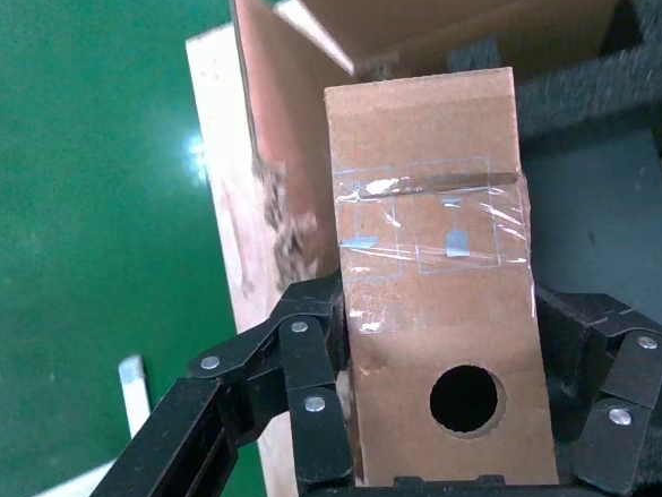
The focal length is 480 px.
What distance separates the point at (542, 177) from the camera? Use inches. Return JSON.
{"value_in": 11.4}
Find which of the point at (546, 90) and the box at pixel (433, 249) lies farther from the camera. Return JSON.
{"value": "point at (546, 90)"}
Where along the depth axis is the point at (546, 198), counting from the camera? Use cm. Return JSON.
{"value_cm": 28.9}
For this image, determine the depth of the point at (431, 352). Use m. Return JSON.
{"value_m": 0.137}
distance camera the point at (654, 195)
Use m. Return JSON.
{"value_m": 0.274}
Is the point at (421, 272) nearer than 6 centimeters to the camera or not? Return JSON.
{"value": false}
